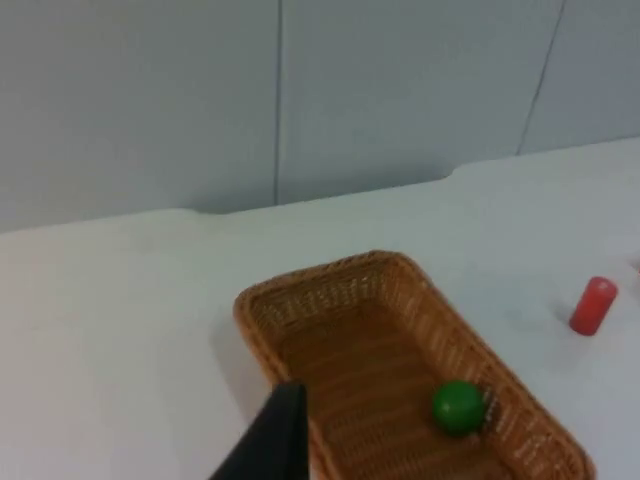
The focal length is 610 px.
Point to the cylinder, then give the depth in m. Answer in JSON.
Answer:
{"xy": [592, 304], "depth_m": 0.640}

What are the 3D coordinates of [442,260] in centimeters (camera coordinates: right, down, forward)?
(14.4, 1.1, 74.3)

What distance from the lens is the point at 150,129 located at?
71.1 centimetres

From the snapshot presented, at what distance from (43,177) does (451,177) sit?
1.804 ft

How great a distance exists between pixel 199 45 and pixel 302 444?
1.984 ft

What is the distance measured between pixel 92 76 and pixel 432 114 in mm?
453

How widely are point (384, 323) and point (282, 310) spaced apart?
10.7cm

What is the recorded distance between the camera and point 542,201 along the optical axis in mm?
882

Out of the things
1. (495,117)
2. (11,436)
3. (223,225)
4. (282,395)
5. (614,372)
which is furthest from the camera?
(495,117)

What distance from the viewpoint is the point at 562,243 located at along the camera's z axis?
0.799m

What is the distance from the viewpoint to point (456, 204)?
2.792ft

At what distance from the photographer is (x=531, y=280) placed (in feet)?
2.392

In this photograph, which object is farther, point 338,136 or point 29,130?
point 338,136

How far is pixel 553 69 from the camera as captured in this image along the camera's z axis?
902 millimetres

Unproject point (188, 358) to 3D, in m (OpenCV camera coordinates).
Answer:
(-0.127, 0.101, 0.579)

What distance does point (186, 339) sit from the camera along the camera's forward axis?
597 mm

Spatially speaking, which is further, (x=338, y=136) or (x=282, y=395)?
(x=338, y=136)

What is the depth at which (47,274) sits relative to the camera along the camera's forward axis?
2.145 feet

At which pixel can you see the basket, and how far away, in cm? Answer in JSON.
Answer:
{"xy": [329, 271], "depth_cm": 61.8}

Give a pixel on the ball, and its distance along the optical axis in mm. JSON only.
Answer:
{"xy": [459, 407], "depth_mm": 510}
